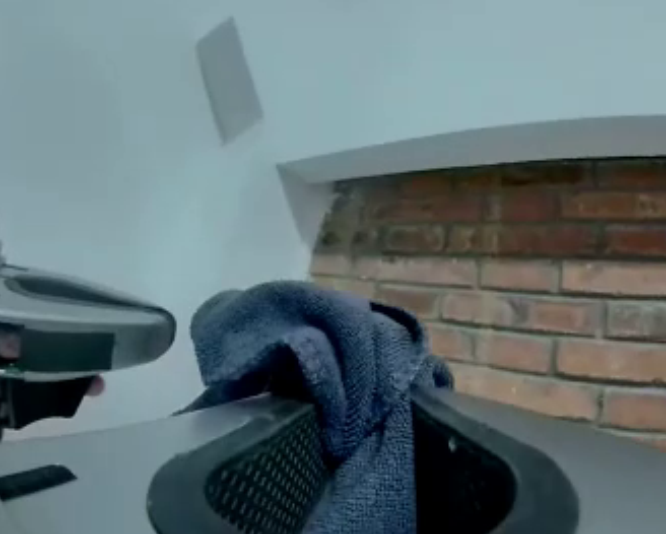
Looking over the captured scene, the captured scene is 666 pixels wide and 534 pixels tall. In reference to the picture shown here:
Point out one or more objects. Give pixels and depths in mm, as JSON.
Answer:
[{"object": "dark blue cloth", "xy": [331, 340], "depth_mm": 99}]

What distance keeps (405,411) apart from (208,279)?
497 mm

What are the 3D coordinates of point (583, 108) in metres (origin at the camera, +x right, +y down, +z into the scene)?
(0.300, -0.186, 0.270)

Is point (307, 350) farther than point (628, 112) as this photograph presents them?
No

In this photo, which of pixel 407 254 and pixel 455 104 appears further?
pixel 407 254

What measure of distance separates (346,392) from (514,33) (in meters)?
0.542

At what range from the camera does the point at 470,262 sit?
46.6cm

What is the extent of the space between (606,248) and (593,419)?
23.8 cm

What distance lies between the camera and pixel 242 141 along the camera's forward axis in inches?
23.07

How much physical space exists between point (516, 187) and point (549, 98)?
0.170 meters

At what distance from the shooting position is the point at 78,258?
39.5cm

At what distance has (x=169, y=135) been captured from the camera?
51.1 centimetres

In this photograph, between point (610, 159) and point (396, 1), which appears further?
point (396, 1)

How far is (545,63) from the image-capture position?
0.308m

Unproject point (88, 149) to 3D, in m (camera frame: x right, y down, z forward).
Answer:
(-0.409, -0.184, 0.416)

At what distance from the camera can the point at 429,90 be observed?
41.4 cm

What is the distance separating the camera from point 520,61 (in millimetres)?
332

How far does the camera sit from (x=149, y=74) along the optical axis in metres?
0.480
